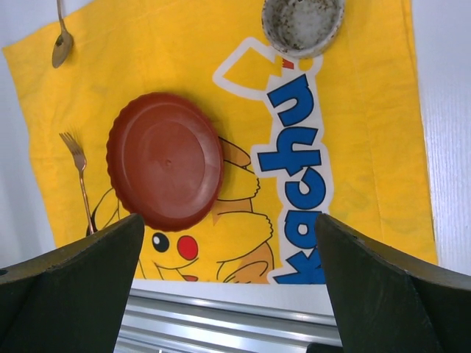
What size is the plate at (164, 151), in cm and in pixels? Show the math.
Physical size ~ 17.4 cm
Edges: (164, 93), (164, 230)
Size in the image = 230 - 93 = 137 px
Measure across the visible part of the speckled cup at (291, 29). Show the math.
Physical size ~ 6.6 cm
Edges: (263, 29), (338, 29)
Size in the image = 338 - 263 = 75 px
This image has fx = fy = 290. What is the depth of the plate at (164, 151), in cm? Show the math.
Depth = focal length * physical size / size in the image = 290 * 17.4 / 137 = 36.8 cm
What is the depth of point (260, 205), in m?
0.34
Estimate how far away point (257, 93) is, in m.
0.32
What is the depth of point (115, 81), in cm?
38.3
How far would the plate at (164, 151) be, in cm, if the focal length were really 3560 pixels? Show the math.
Depth = focal length * physical size / size in the image = 3560 * 17.4 / 137 = 452.1 cm
